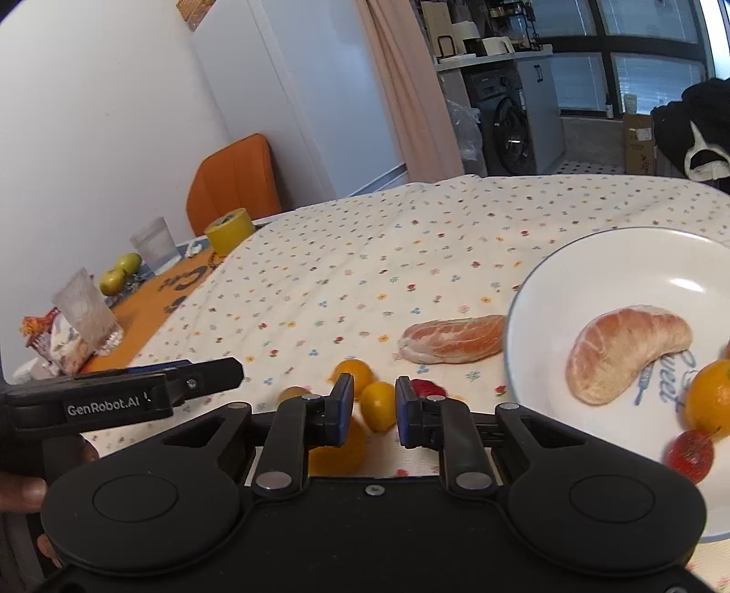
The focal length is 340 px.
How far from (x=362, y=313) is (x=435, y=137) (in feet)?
3.473

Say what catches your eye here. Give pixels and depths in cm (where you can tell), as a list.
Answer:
- small smooth kumquat (379, 406): 17.9 cm
- glossy white plate (593, 265): 18.9 cm
- red berry (690, 455)

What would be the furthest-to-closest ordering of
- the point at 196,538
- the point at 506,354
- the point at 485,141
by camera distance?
the point at 485,141, the point at 506,354, the point at 196,538

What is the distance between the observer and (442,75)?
3.972 feet

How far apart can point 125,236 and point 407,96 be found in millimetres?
1138

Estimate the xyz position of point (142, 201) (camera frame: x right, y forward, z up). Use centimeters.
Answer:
(-87.3, 102.0, 37.3)

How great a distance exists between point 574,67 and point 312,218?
2.576 metres

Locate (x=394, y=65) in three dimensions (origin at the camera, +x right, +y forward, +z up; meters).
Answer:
(0.067, 0.950, 0.797)

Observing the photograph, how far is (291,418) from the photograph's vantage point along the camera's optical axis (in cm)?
8.2

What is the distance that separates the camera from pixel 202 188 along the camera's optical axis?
3.742 ft

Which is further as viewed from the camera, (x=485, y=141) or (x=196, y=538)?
(x=485, y=141)

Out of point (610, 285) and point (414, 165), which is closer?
point (610, 285)

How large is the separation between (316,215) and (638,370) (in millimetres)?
463

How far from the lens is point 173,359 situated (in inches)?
12.22

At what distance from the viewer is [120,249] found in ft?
3.279

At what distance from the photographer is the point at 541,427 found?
76mm

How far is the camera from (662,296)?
16.5cm

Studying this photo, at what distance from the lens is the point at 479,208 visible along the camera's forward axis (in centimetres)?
34.6
